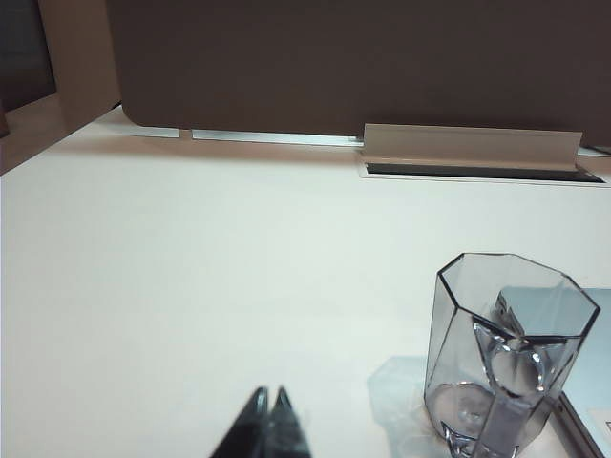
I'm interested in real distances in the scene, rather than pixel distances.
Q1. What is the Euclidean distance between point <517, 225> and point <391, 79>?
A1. 34.4 cm

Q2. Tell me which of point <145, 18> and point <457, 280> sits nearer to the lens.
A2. point <457, 280>

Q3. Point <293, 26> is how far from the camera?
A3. 69.7 cm

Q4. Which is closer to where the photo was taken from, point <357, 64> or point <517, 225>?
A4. point <517, 225>

